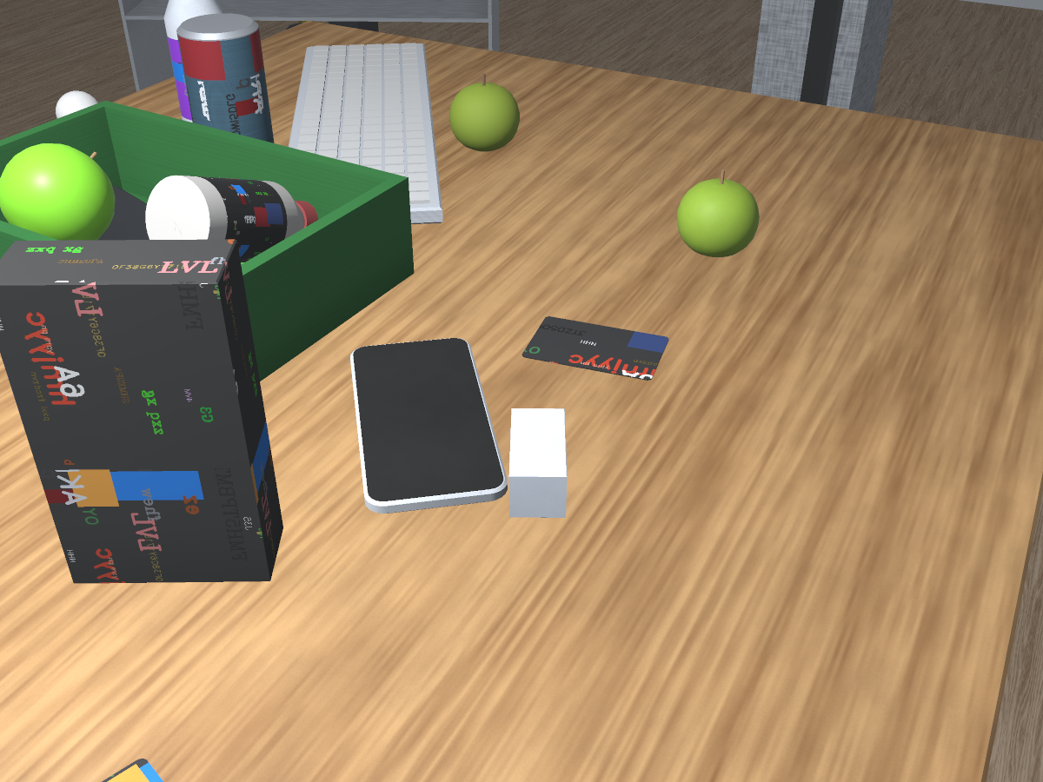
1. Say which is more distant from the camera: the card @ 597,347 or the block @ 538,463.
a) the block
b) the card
b) the card
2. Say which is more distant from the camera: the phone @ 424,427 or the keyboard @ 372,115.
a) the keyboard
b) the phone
a) the keyboard
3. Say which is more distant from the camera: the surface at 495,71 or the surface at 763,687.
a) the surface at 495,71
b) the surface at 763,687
a) the surface at 495,71
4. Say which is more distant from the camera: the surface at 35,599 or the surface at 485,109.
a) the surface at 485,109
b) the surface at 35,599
a) the surface at 485,109
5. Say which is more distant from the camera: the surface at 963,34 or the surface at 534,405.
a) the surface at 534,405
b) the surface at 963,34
b) the surface at 963,34
